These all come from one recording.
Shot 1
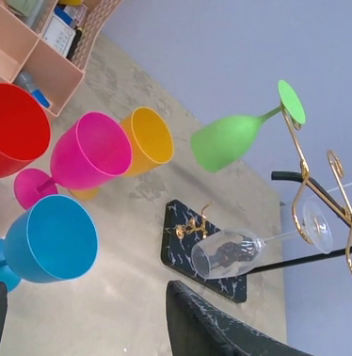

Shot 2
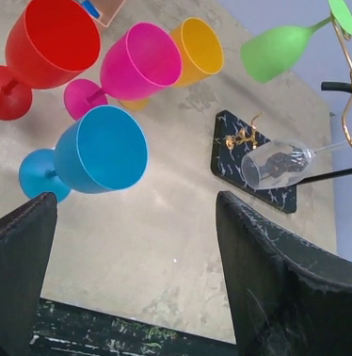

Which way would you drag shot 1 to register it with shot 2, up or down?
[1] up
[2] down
1
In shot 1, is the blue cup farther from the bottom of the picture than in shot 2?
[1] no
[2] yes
1
